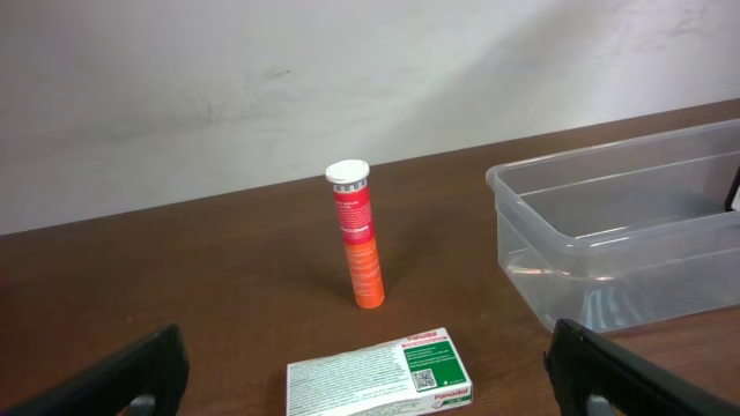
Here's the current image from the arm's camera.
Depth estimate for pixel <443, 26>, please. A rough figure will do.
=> 0.56 metres
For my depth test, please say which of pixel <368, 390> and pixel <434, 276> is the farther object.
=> pixel <434, 276>
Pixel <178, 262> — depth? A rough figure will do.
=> 0.46 metres
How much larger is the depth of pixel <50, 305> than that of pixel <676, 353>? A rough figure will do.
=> 0.16 metres
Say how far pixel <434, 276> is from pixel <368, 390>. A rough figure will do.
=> 0.15 metres
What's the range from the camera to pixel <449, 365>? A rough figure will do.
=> 0.25 metres
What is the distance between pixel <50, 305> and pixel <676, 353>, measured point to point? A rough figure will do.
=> 0.61 metres
